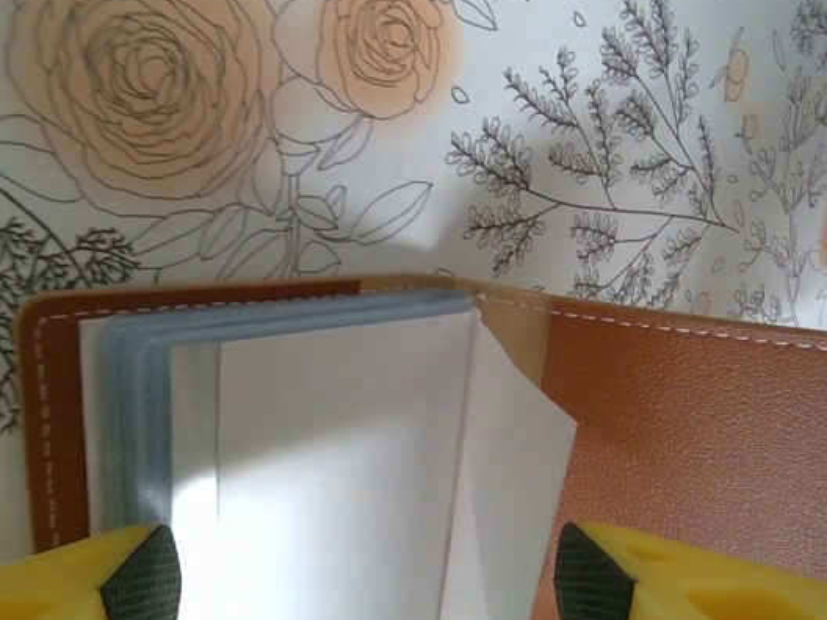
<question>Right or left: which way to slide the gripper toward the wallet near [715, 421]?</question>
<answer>Right</answer>
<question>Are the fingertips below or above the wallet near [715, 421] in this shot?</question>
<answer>Below</answer>
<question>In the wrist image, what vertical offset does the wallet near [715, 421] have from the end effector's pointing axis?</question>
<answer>Up by 0.4 inches</answer>
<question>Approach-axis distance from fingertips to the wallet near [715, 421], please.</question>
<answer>0.8 inches</answer>
